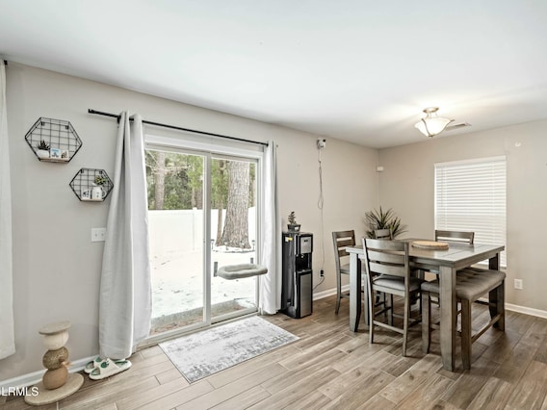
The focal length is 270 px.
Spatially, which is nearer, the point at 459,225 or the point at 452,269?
the point at 452,269

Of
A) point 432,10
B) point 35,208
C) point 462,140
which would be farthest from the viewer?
point 462,140

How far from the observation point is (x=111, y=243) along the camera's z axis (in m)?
2.49

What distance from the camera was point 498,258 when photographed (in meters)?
3.34

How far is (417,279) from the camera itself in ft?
9.29

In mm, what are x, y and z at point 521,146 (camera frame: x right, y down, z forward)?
(3400, -799, 3792)

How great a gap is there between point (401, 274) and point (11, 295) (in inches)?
128

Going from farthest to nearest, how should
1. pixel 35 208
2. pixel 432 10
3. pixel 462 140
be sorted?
1. pixel 462 140
2. pixel 35 208
3. pixel 432 10

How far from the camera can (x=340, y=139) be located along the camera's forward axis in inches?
186

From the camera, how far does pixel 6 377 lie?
83.3 inches

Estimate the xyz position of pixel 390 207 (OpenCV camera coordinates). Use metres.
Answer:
(2.21, 0.05, 5.22)

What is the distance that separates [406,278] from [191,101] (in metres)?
2.86

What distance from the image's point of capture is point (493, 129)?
4.01 metres

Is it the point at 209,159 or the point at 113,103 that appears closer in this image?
the point at 113,103

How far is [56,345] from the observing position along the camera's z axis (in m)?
2.11

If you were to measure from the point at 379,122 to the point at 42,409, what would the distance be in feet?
14.5

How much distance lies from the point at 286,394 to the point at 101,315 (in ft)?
5.71

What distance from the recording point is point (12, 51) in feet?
6.70

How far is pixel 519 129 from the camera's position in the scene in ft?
12.5

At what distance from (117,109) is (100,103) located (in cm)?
15

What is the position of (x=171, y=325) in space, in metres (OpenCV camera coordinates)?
(-1.14, 1.36, 3.08)

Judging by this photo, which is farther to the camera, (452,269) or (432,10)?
(452,269)

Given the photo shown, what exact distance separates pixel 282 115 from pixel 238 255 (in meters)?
1.90
